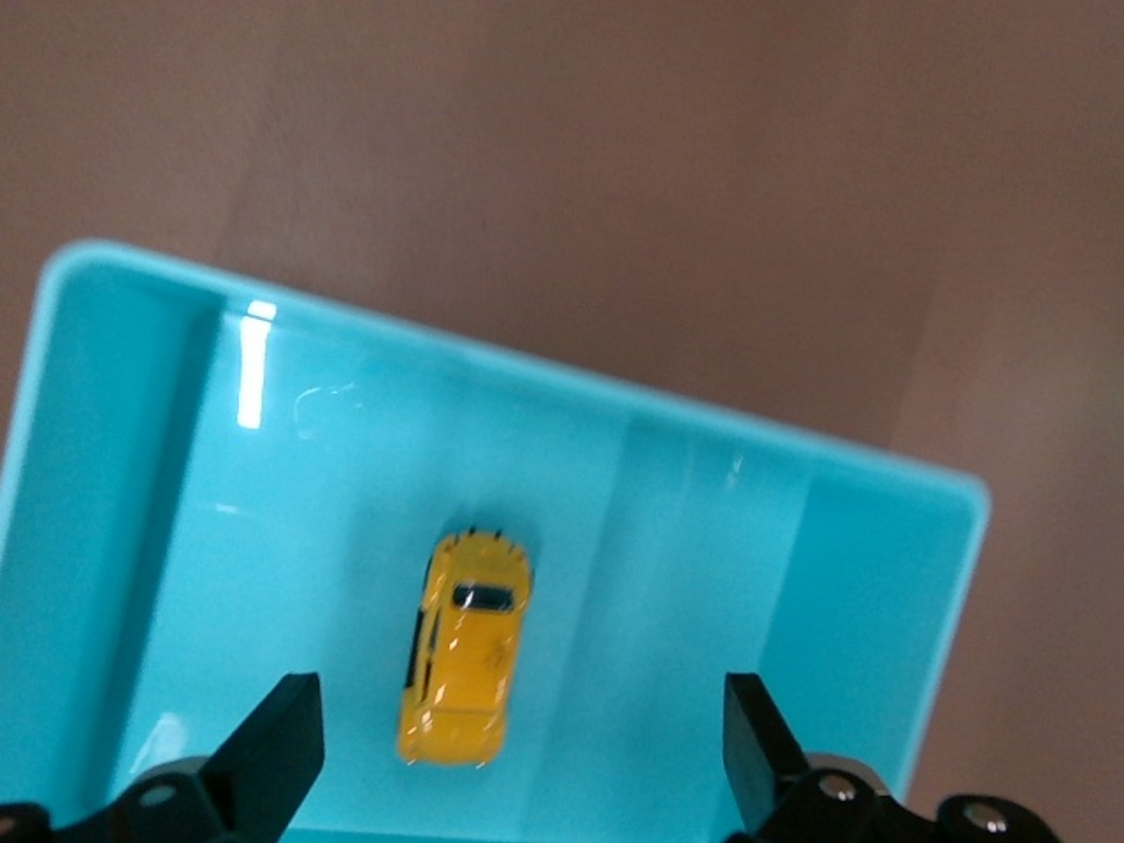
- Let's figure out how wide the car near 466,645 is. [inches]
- 1.8 inches
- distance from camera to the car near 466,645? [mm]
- 279 millimetres
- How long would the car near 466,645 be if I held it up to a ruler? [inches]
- 3.9 inches
